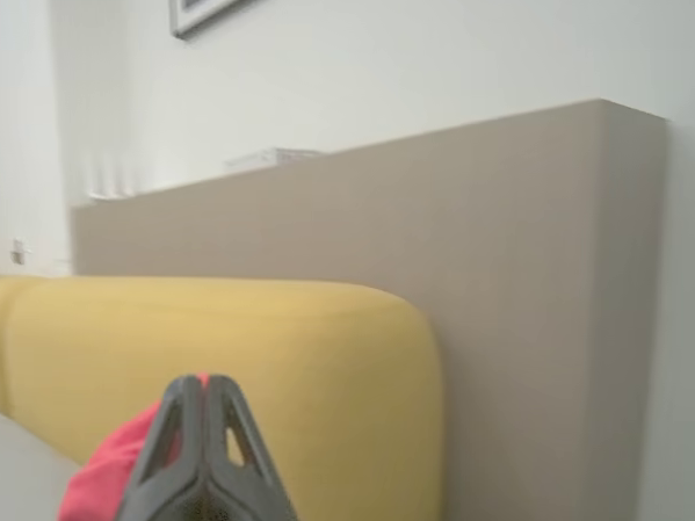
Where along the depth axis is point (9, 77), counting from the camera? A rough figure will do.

It's roughly 202 centimeters from the lens.

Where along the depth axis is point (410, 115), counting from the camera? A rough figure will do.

It's roughly 127 centimeters from the lens.

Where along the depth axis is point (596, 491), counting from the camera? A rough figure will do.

It's roughly 82 centimeters from the lens.

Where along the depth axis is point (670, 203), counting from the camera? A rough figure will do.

It's roughly 94 centimeters from the lens.

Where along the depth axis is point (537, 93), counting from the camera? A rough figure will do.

It's roughly 111 centimeters from the lens.

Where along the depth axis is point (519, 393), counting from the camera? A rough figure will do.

It's roughly 83 centimeters from the lens.

